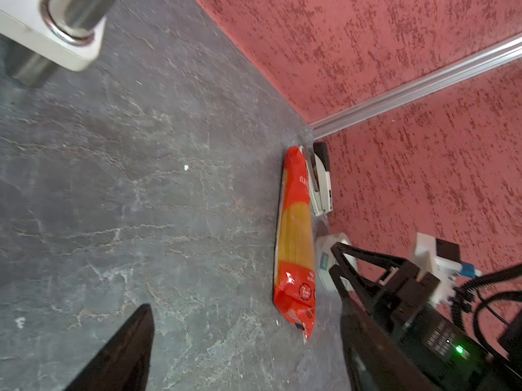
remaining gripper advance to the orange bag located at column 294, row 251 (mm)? About 248 mm
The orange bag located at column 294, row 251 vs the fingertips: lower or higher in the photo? Higher
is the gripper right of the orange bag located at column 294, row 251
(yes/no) No
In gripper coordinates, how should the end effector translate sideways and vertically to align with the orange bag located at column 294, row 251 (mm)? Right by 75 mm / down by 209 mm
